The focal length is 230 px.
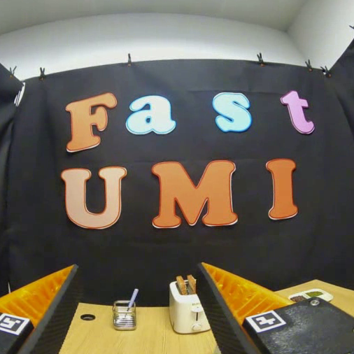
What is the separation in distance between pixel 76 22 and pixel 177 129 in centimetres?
224.4

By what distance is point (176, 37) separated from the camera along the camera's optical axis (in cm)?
188.7

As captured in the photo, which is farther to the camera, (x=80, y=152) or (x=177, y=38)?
(x=177, y=38)

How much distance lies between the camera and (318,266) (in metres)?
0.925

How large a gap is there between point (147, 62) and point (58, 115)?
2.091 ft

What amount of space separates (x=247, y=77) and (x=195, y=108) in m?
0.457

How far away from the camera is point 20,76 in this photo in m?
1.236

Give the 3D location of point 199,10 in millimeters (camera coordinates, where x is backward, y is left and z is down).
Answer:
(-2029, -380, -2247)

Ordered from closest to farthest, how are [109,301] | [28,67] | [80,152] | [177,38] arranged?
1. [109,301]
2. [80,152]
3. [28,67]
4. [177,38]

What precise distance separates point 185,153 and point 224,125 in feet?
0.842

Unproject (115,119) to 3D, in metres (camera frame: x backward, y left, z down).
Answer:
(-1.046, 0.289, -0.321)

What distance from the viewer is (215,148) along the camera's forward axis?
3.332 ft

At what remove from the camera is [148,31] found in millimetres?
1877

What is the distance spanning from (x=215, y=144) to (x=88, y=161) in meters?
0.584

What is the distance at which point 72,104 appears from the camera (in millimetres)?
1071

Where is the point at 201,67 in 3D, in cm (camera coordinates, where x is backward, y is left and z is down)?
(-119.9, -17.0, -72.8)

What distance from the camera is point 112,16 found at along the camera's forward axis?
6.303ft

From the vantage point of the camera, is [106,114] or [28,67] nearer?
[106,114]

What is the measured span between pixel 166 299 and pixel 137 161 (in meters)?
0.692

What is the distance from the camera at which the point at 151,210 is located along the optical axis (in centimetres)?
91.9

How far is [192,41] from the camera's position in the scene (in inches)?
74.60

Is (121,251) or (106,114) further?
(106,114)

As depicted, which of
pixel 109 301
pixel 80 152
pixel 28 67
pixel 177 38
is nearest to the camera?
pixel 109 301
